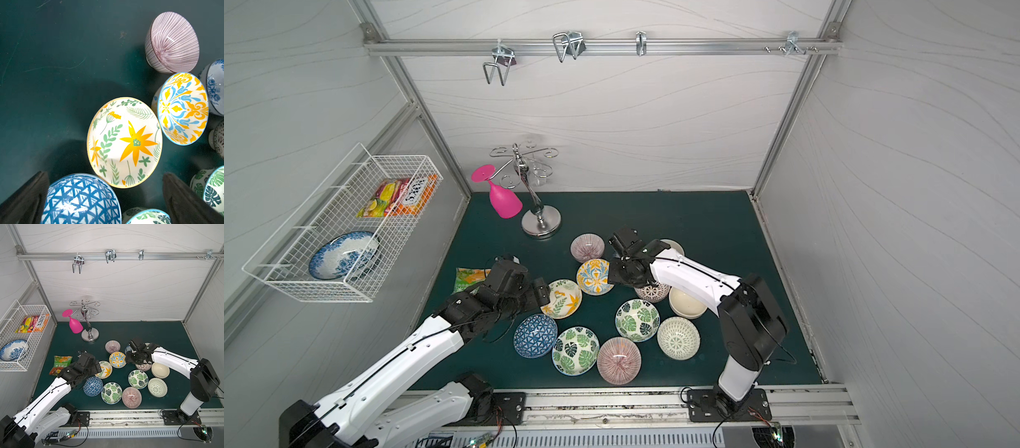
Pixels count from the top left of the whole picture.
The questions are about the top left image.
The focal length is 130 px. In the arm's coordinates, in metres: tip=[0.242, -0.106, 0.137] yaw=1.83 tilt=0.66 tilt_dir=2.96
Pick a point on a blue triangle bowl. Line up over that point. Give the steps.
Blue triangle bowl: at (81, 199)
Spot straight below the gripper: (88, 157)
Gap right in the picture ~ -0.004 m
Gap up in the picture ~ -0.068 m
Picture right, in the arm's axes = (cos(yaw), sin(yaw)) = (cos(1.83), sin(1.83)) = (-0.256, 0.967)
Picture up, in the arm's axes = (-sin(yaw), cos(yaw)) = (-0.967, -0.256)
Move = gap right * picture right + gap up * picture up = -0.004 * (-0.256, 0.967) + (-0.068) * (-0.967, -0.256) = (0.067, 0.014) m
New position = tip + move = (0.242, -0.106) + (0.067, 0.014) = (0.309, -0.092) m
Distance to move = sqrt(0.067**2 + 0.014**2) = 0.068 m
Already lined up (within 0.02 m)? 0.068 >= 0.02, so no
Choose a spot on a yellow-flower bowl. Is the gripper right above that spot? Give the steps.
Yellow-flower bowl: at (124, 142)
Spot straight below the gripper: (88, 157)
Gap right in the picture ~ 0.074 m
Gap up in the picture ~ 0.008 m
Picture right, in the arm's axes = (cos(yaw), sin(yaw)) = (cos(1.83), sin(1.83)) = (-0.256, 0.967)
Picture up, in the arm's axes = (-sin(yaw), cos(yaw)) = (-0.967, -0.256)
Move = gap right * picture right + gap up * picture up = 0.074 * (-0.256, 0.967) + 0.008 * (-0.967, -0.256) = (-0.027, 0.070) m
New position = tip + move = (0.242, -0.106) + (-0.027, 0.070) = (0.215, -0.036) m
Distance to move = sqrt((-0.027)**2 + 0.070**2) = 0.075 m
Lined up (within 0.02 m)? 0.075 >= 0.02, so no
